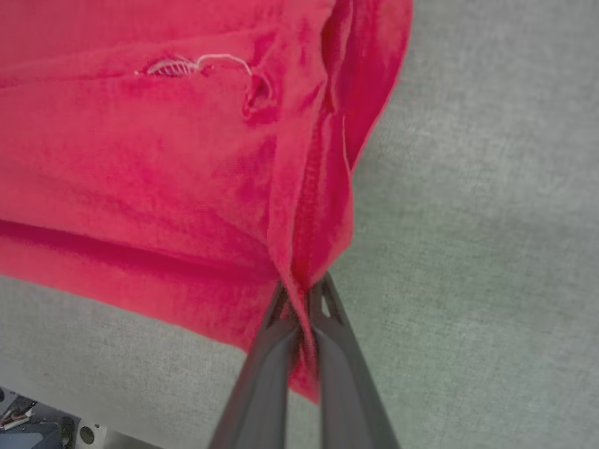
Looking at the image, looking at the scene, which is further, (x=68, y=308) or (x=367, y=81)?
(x=68, y=308)

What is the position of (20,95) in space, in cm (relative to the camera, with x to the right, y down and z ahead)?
(-12.3, -5.7, 12.9)

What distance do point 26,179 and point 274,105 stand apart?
4.66 inches

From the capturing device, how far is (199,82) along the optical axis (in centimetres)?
11.9

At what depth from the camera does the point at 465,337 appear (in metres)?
0.130

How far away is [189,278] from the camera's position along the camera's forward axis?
134mm

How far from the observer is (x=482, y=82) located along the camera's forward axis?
0.116 m

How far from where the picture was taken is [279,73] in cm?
11.0

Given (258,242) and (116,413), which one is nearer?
(258,242)

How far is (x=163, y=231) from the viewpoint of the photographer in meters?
0.132

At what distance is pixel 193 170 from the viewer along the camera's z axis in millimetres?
124

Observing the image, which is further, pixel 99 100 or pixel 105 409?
pixel 105 409

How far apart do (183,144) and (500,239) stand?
5.18 inches

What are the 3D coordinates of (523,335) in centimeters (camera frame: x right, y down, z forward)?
(9.3, 4.6, 12.7)

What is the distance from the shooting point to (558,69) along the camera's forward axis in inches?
4.46

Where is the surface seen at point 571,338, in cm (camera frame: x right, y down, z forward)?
(11.2, 4.7, 12.4)

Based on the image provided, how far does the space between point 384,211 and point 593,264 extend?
0.085 m

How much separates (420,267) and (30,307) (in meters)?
0.200

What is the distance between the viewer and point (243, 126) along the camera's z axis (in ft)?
0.386

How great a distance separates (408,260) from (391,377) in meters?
0.054

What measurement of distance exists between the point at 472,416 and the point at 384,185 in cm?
11.1
